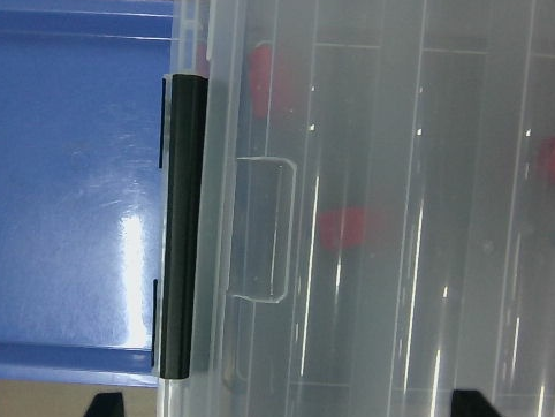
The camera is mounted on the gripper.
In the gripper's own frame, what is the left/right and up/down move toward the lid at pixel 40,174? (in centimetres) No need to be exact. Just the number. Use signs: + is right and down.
-20, -5
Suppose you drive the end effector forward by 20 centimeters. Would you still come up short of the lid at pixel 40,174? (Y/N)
Y
